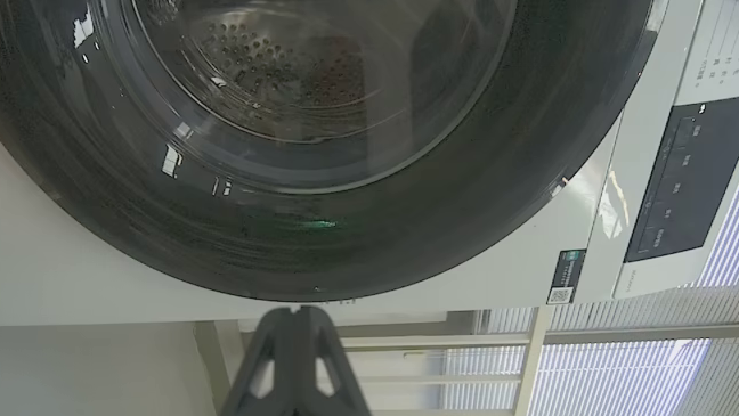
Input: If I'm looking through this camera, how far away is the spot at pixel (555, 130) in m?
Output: 0.419
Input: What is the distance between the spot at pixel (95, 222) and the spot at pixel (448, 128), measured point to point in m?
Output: 0.283
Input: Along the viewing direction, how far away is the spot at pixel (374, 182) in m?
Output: 0.452
